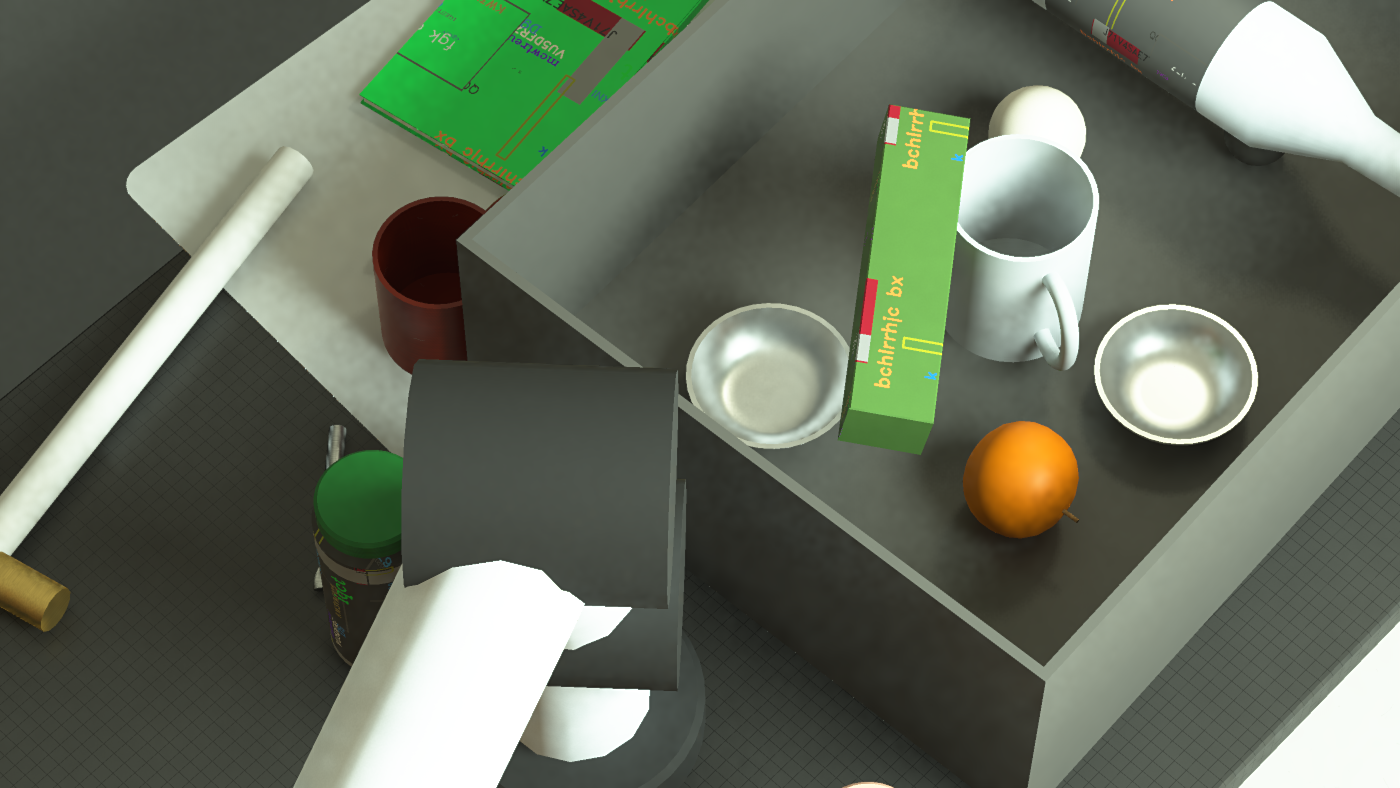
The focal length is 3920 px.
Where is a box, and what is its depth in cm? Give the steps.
Pixel: (904, 280)
Edge pixels: (883, 447), (927, 111)
Apparent span = √((927 - 883)² + (447 - 111)²) = 339 px
True span ≈ 19.3 cm
Distance from the camera = focal length · true span / apparent span = 3920 · 19.3 / 339 = 223.2 cm
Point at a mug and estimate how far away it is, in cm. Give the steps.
Pixel: (1022, 219)
Edge pixels: (1006, 361), (1038, 136)
Apparent span = √((1038 - 1006)² + (361 - 136)²) = 227 px
True span ≈ 13.3 cm
Distance from the camera = focal length · true span / apparent span = 3920 · 13.3 / 227 = 229.7 cm
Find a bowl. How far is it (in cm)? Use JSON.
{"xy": [769, 374], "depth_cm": 223.4}
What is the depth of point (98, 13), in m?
2.577
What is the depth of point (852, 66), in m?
2.350
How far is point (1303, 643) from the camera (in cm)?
215.4
